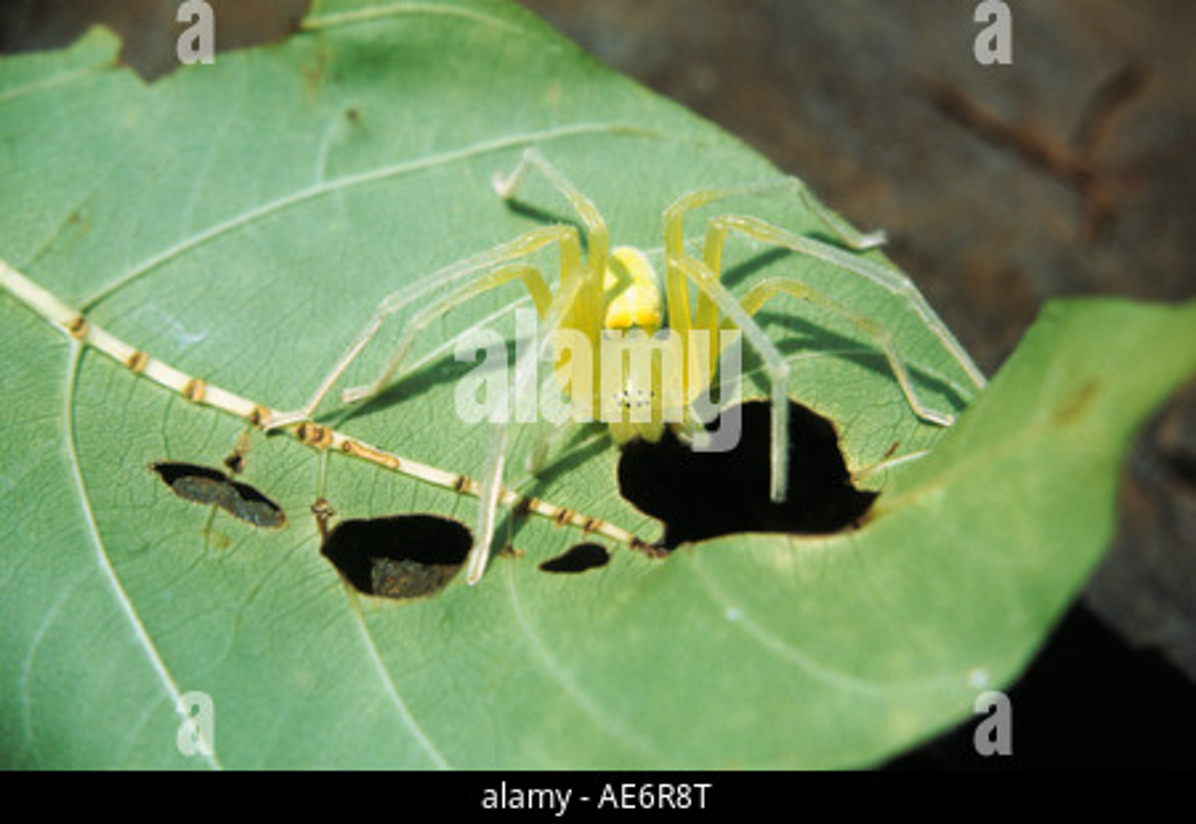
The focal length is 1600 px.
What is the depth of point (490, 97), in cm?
9.6
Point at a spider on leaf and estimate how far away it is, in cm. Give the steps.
Pixel: (644, 320)
Edge pixels: (267, 426), (920, 299)
Size in pixels = sqrt((920 - 267)^2 + (426 - 299)^2) = 665 px
Actual size ≈ 3.7 cm
Distance = focal length * actual size / size in pixels = 1600 * 3.7 / 665 = 8.9 cm
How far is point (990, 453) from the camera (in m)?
0.068
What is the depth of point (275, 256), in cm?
8.9
